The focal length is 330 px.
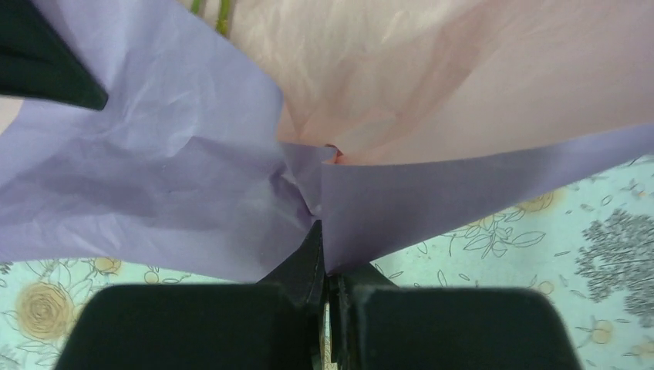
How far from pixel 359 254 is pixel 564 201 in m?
0.17

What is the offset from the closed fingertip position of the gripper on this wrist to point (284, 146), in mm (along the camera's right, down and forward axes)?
(-26, -44, 48)

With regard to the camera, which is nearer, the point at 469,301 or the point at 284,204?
the point at 469,301

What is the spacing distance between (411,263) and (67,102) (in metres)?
0.23

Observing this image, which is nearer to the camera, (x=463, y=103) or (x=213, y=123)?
(x=463, y=103)

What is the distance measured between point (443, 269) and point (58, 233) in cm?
24.3

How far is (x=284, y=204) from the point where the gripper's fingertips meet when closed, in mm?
60

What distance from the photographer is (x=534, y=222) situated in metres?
0.21

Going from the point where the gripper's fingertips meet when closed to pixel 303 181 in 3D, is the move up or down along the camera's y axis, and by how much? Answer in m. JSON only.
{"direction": "up", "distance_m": 0.023}

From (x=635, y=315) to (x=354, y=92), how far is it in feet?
0.72

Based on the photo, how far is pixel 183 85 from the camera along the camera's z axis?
20.8cm

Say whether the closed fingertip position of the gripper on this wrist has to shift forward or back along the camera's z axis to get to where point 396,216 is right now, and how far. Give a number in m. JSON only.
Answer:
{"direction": "back", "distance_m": 0.020}

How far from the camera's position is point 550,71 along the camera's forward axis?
19.1 cm

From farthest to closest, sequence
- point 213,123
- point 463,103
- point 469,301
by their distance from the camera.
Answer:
point 213,123 > point 463,103 > point 469,301

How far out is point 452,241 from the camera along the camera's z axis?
20.8 cm

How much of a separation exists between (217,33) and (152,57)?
1.70 inches

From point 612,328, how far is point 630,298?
21 mm

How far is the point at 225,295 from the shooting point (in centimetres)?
3.3

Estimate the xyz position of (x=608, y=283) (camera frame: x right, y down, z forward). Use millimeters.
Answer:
(172, 58, 203)

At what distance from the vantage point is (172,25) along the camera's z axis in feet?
0.67

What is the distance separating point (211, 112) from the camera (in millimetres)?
208

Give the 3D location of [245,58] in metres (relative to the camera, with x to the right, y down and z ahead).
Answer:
(-0.052, -0.081, 0.206)

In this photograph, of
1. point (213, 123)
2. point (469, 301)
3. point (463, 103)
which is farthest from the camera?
point (213, 123)

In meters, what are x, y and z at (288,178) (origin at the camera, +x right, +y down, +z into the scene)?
(-0.026, -0.006, 0.202)

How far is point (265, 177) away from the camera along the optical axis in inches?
8.06

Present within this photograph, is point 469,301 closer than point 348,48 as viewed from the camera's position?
Yes

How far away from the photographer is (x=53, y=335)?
224mm
